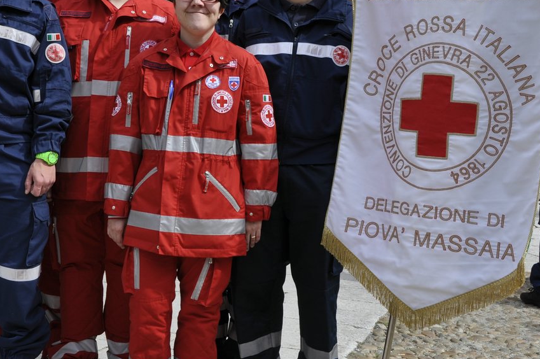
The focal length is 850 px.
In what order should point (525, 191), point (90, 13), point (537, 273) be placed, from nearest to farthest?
point (525, 191)
point (90, 13)
point (537, 273)

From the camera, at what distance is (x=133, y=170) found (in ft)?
12.3

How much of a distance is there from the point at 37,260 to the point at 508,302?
479 centimetres

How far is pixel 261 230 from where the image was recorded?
3.86 m

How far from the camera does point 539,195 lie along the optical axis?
3377mm

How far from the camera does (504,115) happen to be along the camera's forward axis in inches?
134

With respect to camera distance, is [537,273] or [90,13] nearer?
[90,13]

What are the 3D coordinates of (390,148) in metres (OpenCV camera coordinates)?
(0.49, -0.13, 3.57)

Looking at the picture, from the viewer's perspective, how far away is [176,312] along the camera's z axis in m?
5.71

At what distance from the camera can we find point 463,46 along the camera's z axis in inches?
135

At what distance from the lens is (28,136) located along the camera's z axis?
3893 millimetres

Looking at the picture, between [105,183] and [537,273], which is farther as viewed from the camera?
[537,273]

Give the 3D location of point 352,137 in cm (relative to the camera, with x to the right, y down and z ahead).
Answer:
(35, -18, 366)

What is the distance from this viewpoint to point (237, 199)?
3.75m

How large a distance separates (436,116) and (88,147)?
5.32ft

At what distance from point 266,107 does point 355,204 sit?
1.86 feet

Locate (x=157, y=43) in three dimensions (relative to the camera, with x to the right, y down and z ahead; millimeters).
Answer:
(-519, -628, 3876)

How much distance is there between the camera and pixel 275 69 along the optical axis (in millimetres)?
3908

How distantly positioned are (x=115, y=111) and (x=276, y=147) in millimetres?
746

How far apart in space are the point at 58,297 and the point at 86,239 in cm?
43

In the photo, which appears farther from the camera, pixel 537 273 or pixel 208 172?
pixel 537 273

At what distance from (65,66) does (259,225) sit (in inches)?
46.0

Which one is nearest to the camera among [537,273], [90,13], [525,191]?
[525,191]
